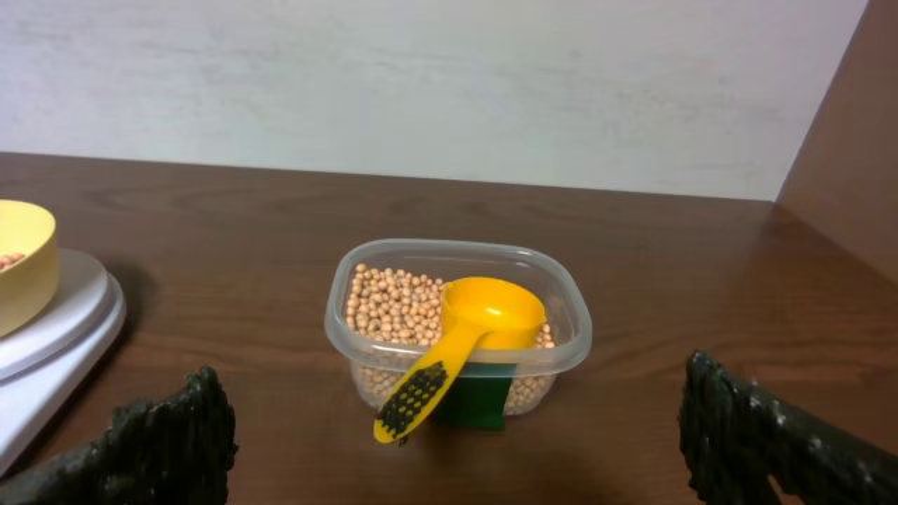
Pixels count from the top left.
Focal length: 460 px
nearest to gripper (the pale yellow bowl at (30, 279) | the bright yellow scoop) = the bright yellow scoop
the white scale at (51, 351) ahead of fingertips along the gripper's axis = 0.146 m
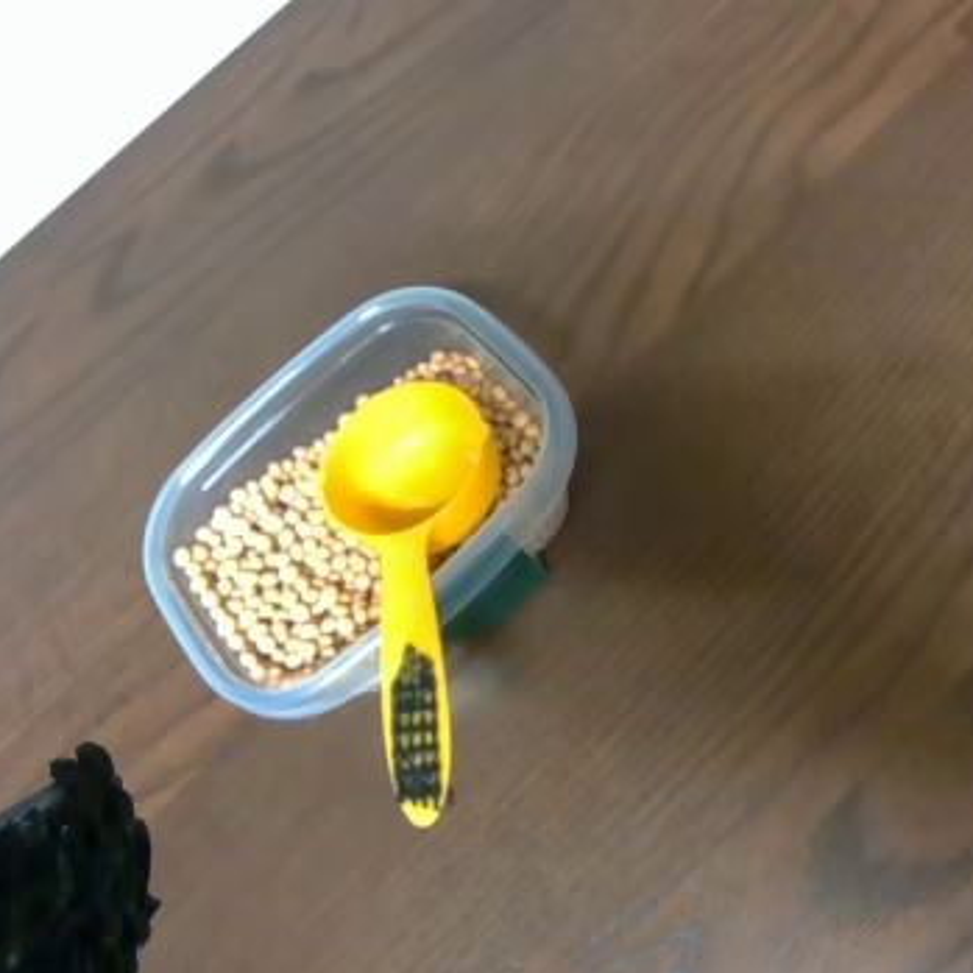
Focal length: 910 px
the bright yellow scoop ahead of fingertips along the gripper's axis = 0.236 m
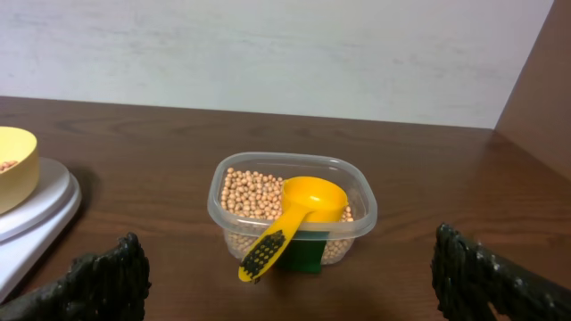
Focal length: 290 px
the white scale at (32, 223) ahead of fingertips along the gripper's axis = 0.145 m
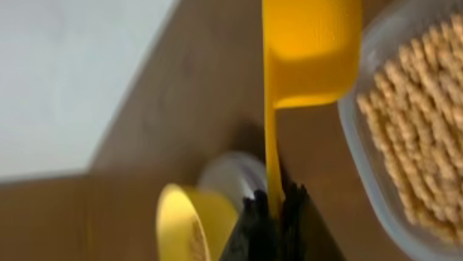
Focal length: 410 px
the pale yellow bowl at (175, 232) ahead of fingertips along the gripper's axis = 0.242 m
